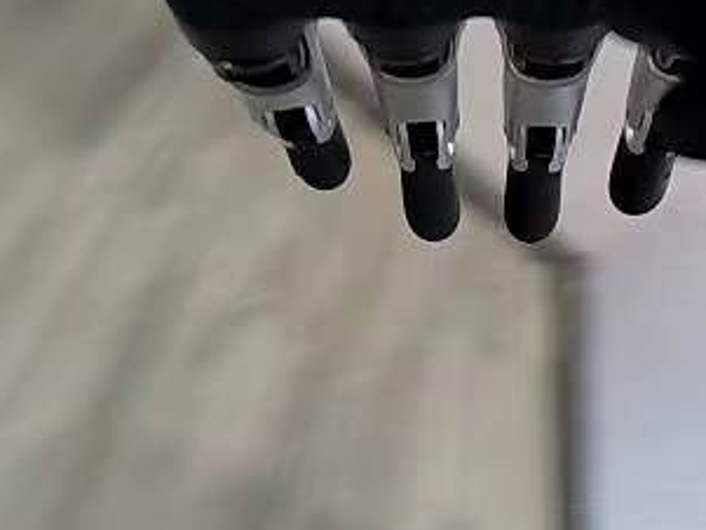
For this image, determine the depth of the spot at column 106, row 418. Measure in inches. 28.6 in from the camera.
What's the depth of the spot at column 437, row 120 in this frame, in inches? Somewhere near 6.9 in.
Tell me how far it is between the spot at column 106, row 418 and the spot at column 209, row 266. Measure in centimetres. The distance is about 20.9 cm.
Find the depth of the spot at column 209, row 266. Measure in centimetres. Around 86.7 cm.
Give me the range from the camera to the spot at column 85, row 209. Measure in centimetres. It's roughly 81.2 cm from the lens.
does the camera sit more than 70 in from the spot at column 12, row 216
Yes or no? No.
